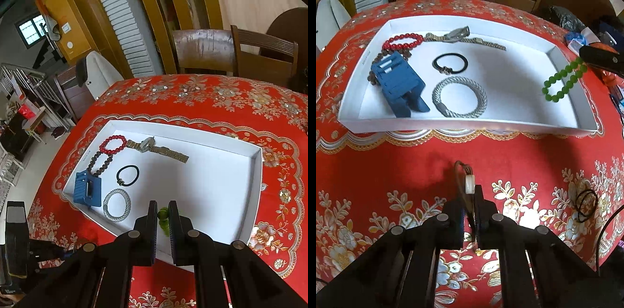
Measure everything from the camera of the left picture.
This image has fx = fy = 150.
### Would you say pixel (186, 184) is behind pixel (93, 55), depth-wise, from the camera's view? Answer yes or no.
no

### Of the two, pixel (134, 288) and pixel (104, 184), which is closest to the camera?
pixel (134, 288)

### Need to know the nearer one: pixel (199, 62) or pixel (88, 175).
pixel (88, 175)

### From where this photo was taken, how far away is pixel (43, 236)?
24 cm

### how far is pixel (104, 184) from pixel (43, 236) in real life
23 cm

